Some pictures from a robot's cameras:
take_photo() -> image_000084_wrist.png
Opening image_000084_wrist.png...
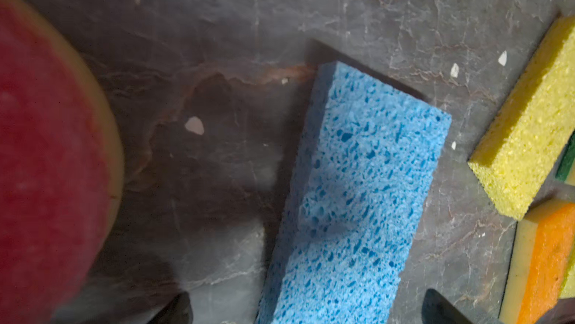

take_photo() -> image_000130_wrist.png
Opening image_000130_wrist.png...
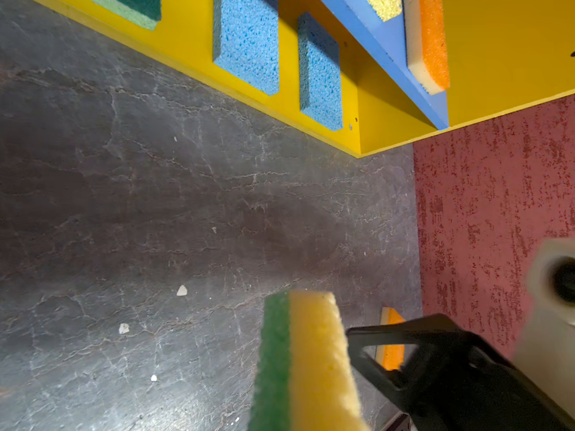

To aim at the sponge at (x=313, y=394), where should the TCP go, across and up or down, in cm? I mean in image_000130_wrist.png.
Right 0.4 cm, up 3.5 cm
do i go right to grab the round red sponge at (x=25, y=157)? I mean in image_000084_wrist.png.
No
